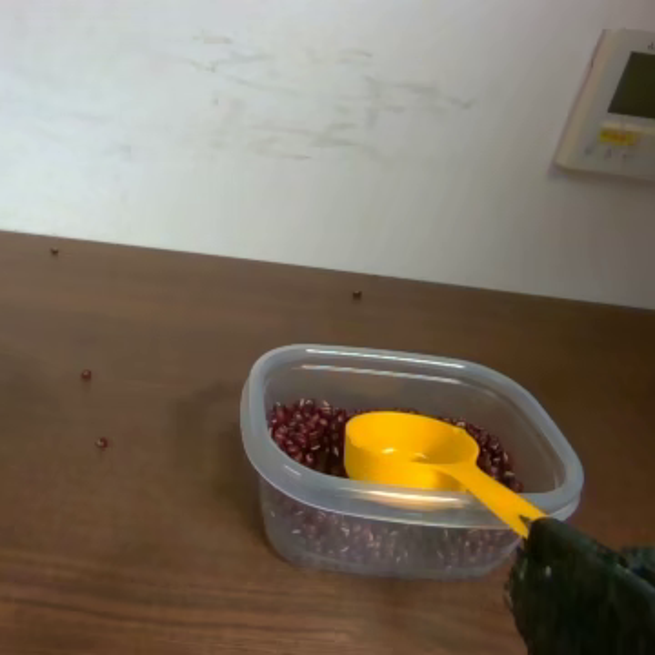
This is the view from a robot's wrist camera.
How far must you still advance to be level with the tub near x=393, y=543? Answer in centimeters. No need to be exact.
13 cm
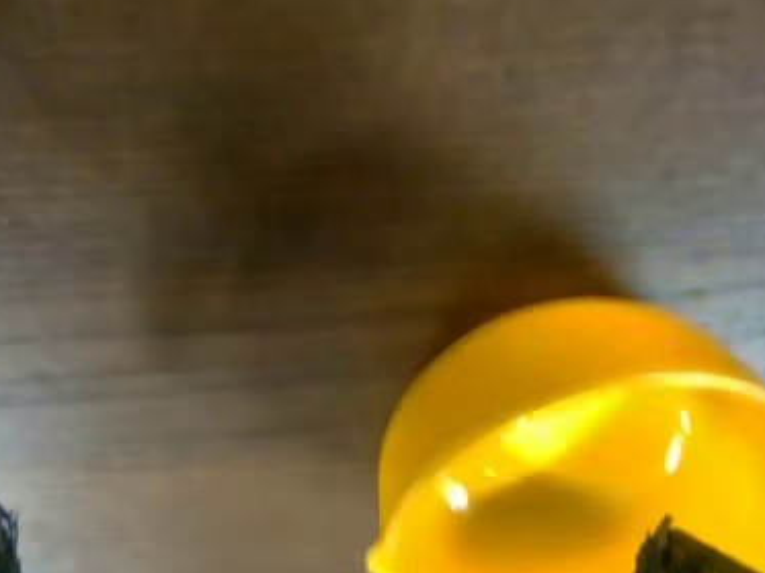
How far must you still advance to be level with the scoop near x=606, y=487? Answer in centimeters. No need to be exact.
3 cm
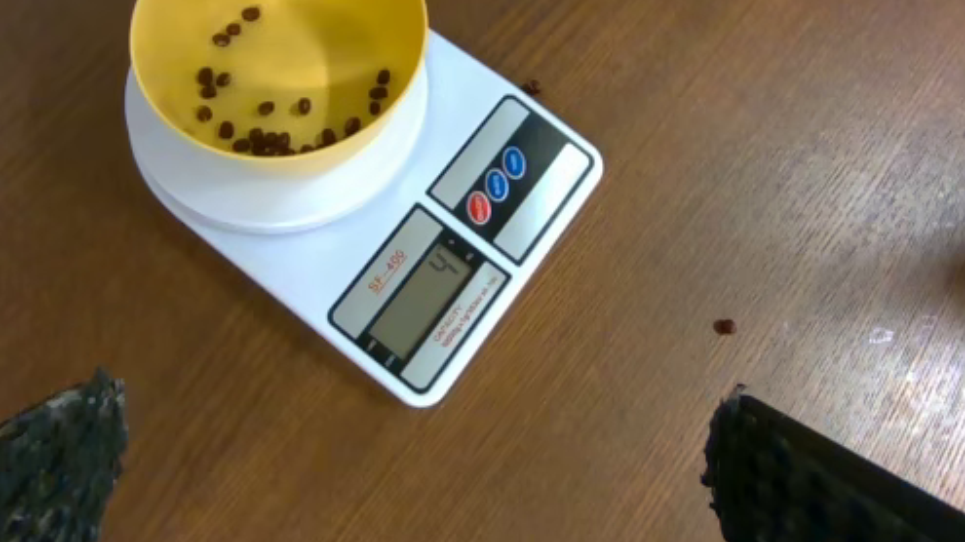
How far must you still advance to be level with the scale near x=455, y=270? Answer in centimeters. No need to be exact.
18 cm
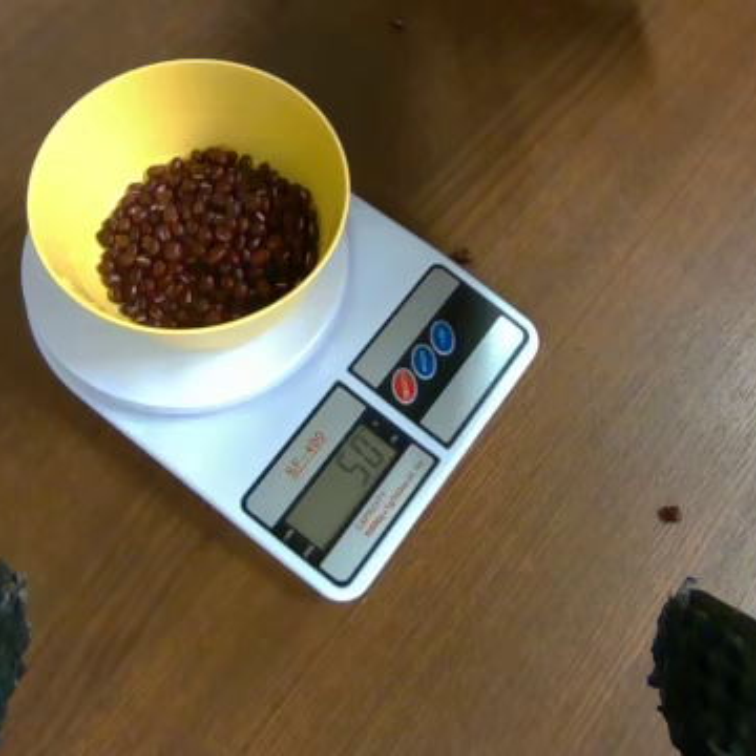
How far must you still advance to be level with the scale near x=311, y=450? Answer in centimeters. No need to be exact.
17 cm
